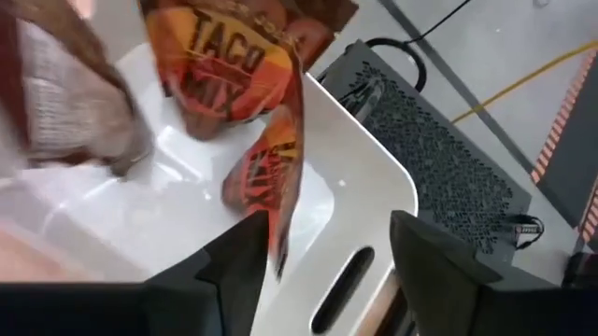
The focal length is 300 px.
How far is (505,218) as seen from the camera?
2.311 feet

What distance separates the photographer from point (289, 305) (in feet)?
0.610

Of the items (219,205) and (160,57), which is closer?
(160,57)

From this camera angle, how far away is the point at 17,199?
16.4 centimetres

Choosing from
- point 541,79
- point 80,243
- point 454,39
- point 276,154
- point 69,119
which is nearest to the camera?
point 69,119

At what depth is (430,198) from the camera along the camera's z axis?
0.626 m

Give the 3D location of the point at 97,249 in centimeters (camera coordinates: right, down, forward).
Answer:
(-11.9, 4.7, 17.5)

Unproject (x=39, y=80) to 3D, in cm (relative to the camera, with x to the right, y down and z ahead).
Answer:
(-7.3, -2.5, 8.4)

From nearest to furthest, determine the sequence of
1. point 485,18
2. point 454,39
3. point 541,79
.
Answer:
point 454,39, point 485,18, point 541,79

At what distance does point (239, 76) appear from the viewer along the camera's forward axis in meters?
0.149

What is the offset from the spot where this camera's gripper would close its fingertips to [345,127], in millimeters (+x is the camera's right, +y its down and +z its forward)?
(14, -42, 53)

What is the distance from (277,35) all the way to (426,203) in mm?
577

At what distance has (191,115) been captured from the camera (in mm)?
178

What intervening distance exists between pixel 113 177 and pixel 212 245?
0.453ft

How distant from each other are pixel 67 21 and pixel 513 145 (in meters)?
1.913

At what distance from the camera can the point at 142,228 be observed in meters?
0.184

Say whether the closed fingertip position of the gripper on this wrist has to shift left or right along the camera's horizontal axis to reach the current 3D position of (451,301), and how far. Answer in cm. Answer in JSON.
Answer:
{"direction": "right", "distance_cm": 2.5}

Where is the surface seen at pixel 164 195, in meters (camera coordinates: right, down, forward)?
(-0.085, 0.016, 0.190)

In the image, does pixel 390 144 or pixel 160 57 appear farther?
pixel 390 144

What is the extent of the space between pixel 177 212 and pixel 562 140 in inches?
88.40

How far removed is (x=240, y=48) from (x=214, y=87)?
0.102 feet

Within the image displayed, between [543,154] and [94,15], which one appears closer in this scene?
[94,15]

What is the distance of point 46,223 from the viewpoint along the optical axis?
16.7cm

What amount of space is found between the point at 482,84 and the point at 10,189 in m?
1.827

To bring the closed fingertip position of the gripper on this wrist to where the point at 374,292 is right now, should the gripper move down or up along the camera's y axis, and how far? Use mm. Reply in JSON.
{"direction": "down", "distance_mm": 43}

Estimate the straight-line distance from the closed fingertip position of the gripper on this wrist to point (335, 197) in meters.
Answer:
0.116

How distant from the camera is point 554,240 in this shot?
1620mm
